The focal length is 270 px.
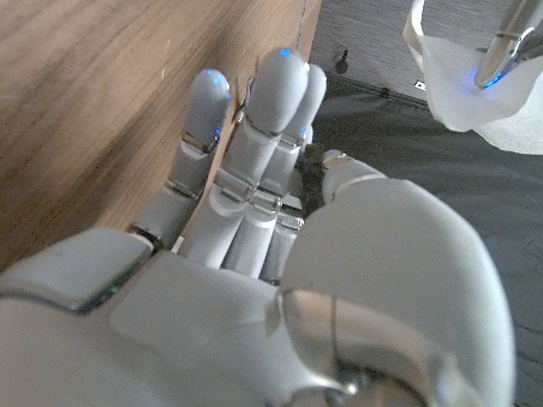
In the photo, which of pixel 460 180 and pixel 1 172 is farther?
pixel 460 180

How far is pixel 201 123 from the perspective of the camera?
3.81 inches

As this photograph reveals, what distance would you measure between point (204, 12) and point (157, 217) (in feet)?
0.599

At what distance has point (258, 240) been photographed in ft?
0.350

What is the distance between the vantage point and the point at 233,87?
0.314m

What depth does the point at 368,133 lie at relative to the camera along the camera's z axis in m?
0.890

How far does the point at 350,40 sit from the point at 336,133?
1307mm

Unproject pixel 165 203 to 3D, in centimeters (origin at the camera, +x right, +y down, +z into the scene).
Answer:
(-4.0, 0.0, 9.8)

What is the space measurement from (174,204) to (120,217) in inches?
4.53

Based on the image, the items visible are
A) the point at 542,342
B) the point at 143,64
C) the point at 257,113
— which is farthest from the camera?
the point at 542,342

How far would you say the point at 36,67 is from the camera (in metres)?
0.105

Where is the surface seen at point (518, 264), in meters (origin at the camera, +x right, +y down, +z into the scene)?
(0.637, 0.148, 0.722)

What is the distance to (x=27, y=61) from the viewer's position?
10.1 cm

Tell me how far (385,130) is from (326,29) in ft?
4.325

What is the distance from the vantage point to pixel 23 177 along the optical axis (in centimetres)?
11.3

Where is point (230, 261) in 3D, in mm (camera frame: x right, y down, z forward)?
(-16, 21, 102)

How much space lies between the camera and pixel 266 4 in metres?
0.327

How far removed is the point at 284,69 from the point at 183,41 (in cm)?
15.2

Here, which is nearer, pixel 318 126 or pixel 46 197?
pixel 46 197

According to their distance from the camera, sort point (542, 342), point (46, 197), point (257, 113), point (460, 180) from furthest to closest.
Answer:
point (460, 180) > point (542, 342) > point (46, 197) > point (257, 113)

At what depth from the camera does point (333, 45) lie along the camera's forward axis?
6.277ft

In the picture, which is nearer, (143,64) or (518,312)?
(143,64)

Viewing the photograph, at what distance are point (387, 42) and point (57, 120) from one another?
2.094 metres
